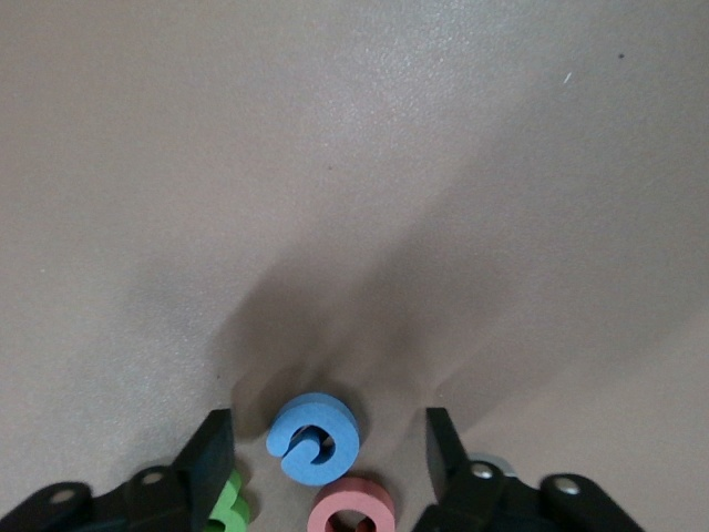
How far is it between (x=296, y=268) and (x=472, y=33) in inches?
3.78

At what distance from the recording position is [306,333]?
0.153 m

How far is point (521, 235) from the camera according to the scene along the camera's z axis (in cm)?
14.6

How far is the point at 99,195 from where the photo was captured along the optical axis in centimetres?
14.6

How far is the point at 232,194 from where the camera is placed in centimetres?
14.5

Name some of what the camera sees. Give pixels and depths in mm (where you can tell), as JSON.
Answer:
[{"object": "green letter", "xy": [226, 504]}, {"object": "round blue letter", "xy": [315, 438], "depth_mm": 156}, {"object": "red-pink letter", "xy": [351, 507], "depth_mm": 158}]

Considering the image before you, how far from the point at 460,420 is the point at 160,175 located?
13.7cm

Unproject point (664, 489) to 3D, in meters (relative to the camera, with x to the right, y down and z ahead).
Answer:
(0.117, 0.084, 0.161)

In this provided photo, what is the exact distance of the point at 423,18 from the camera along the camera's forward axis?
0.136m

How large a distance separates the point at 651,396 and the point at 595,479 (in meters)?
0.038

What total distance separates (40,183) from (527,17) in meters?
0.171

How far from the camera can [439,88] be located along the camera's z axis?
139 millimetres

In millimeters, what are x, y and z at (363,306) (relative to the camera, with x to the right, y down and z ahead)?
(2, 14, 151)

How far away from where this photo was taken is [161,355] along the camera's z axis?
0.155m

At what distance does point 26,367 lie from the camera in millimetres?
156
